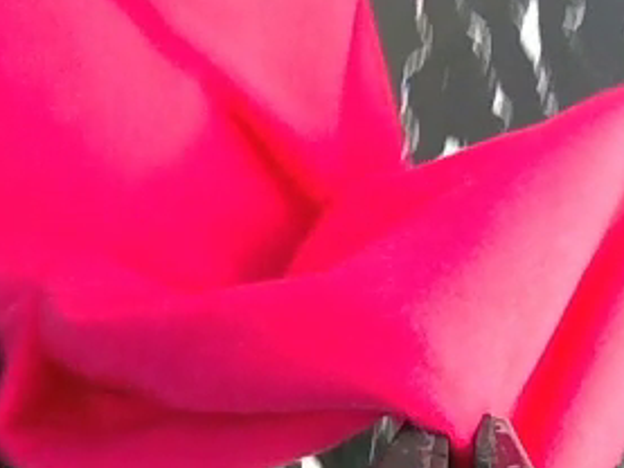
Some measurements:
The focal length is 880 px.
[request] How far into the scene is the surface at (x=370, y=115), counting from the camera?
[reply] 33.6 cm
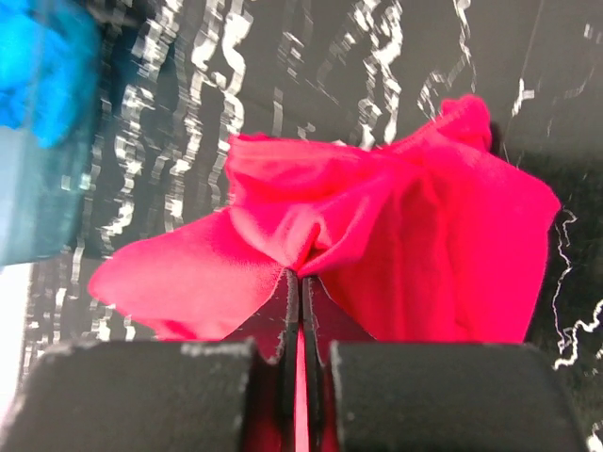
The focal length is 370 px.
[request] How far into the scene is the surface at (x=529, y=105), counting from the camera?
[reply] 17.9 cm
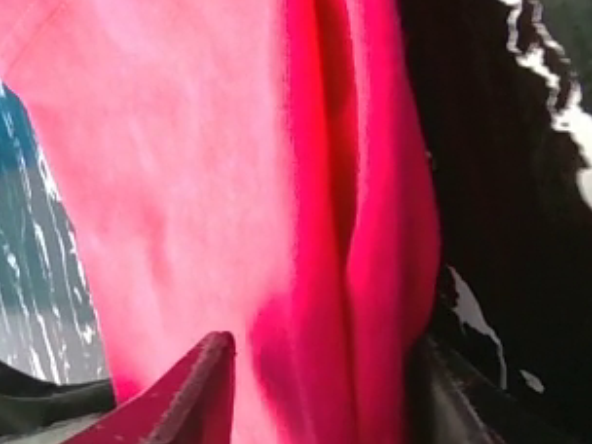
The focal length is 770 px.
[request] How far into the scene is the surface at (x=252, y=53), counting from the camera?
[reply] 14.2 cm
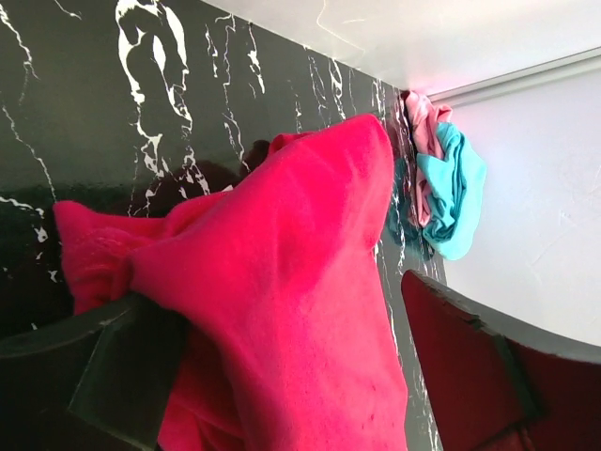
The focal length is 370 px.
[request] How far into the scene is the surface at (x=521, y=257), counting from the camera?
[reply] 67.6 cm
